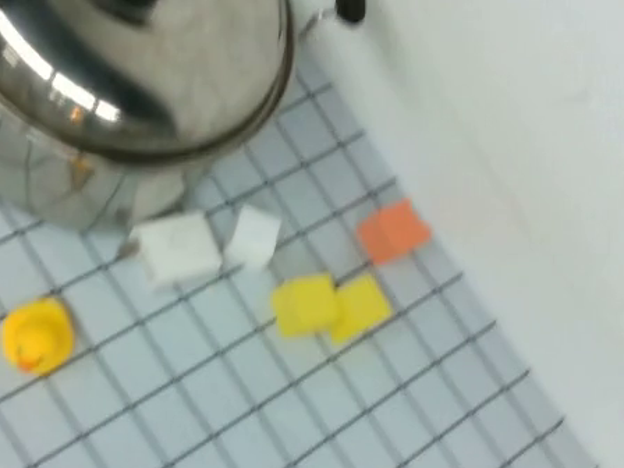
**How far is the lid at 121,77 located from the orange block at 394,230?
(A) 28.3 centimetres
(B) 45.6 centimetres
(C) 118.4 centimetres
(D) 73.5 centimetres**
A

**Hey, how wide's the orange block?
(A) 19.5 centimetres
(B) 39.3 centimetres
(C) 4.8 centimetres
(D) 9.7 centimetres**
C

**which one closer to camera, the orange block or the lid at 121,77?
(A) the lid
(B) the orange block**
A

